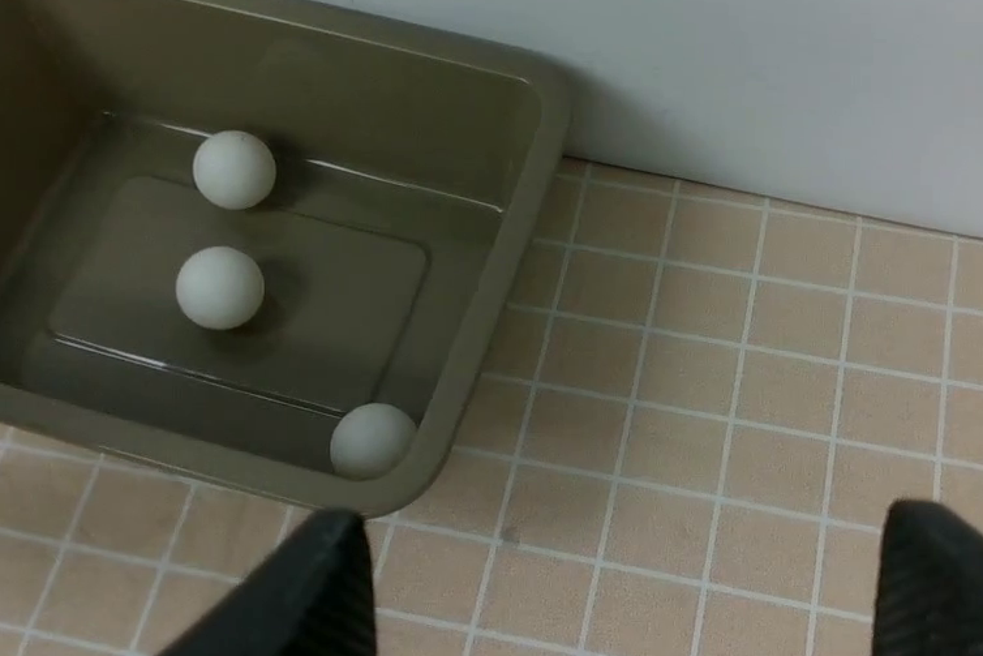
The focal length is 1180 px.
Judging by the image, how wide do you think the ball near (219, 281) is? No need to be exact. 4 centimeters
